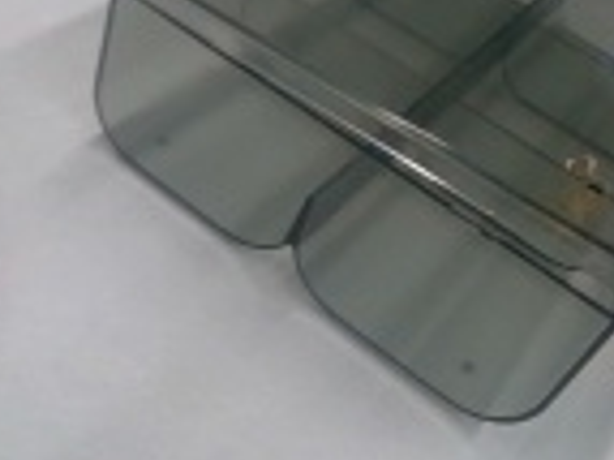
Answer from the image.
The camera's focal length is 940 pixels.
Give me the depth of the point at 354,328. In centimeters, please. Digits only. 21.0
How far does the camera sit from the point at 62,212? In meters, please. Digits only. 0.206
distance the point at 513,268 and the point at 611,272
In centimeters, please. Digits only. 1.7
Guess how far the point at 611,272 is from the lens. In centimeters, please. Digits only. 17.2
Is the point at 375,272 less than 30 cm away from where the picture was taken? Yes.
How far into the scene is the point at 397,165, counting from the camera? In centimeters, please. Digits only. 18.0
